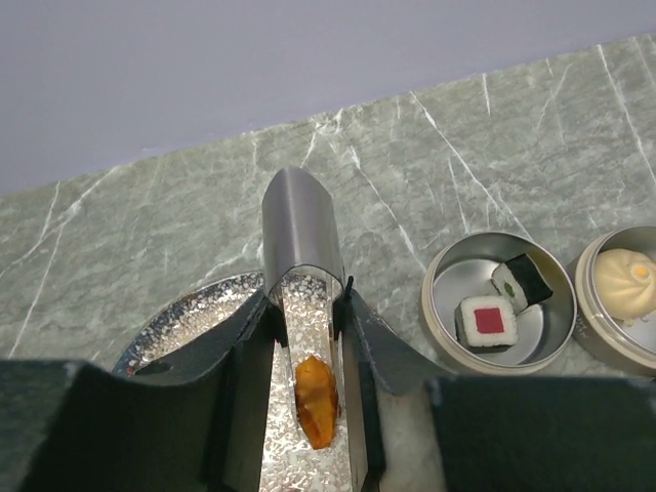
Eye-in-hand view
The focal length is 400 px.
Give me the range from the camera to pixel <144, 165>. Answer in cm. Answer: Maybe 45.1cm.
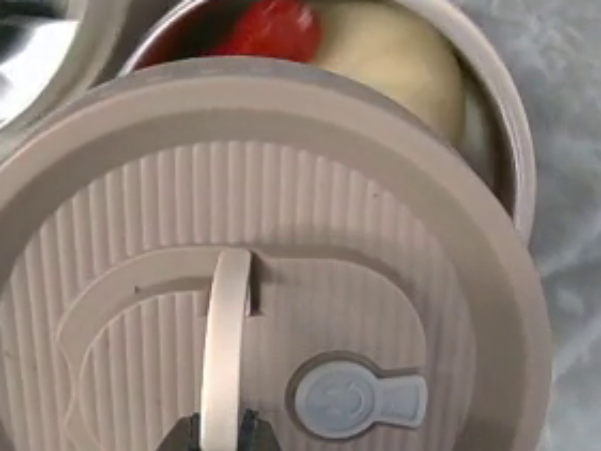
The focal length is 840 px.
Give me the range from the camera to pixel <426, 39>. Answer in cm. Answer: Maybe 20.7cm.
